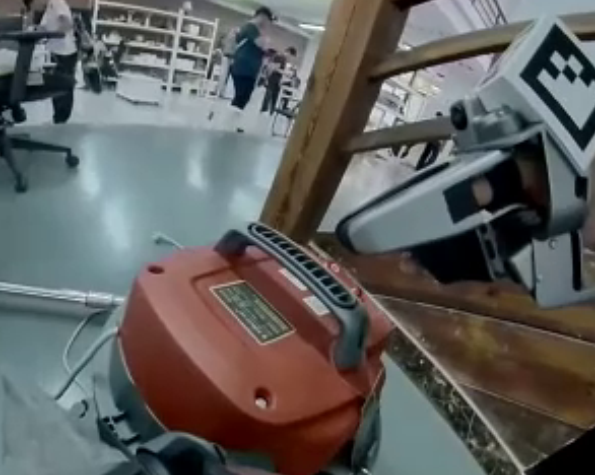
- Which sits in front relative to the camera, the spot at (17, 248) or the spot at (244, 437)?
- the spot at (244, 437)
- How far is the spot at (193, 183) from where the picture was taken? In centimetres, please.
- 161.0 cm
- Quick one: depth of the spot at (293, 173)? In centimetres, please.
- 105.9 cm
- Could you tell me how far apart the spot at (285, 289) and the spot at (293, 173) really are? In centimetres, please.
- 83.2 cm
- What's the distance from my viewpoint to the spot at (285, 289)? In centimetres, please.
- 26.5 cm
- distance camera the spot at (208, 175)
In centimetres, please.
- 179.4 cm
